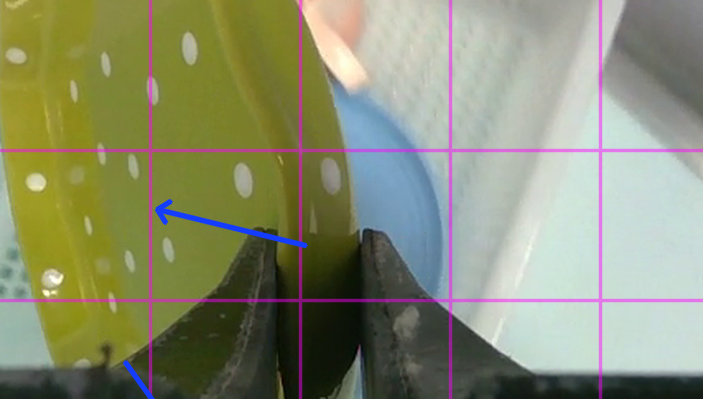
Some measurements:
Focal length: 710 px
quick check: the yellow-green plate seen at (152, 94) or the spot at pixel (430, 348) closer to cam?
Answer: Between the yellow-green plate seen at (152, 94) and the spot at pixel (430, 348), the one closer to the camera is the spot at pixel (430, 348).
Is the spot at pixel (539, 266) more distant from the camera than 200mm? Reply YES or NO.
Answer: YES
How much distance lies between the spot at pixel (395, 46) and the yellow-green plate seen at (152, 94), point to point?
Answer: From the spot at pixel (395, 46) to the yellow-green plate seen at (152, 94) it is 271mm.
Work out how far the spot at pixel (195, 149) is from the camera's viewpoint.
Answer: Measured from the camera, the spot at pixel (195, 149) is 177mm away.
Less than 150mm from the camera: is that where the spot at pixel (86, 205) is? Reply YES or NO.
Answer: NO
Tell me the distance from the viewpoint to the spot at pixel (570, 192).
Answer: Judging by eye, the spot at pixel (570, 192) is 408mm from the camera.
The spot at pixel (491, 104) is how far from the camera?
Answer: From the viewpoint of this photo, the spot at pixel (491, 104) is 423mm away.
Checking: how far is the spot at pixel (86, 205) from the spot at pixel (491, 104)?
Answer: The distance of the spot at pixel (86, 205) from the spot at pixel (491, 104) is about 258mm.
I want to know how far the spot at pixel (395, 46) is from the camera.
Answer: Relative to the camera, the spot at pixel (395, 46) sits at a depth of 440mm.
